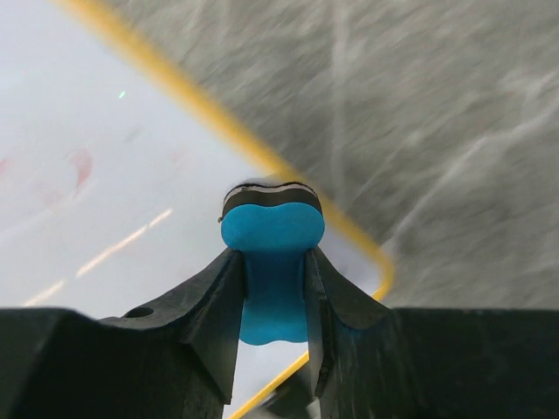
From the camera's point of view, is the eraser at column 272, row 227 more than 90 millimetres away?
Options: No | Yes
Yes
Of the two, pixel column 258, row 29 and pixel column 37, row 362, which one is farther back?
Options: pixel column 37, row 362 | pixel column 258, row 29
pixel column 258, row 29
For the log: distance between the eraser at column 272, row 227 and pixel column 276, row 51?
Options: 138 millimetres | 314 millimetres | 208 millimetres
138 millimetres
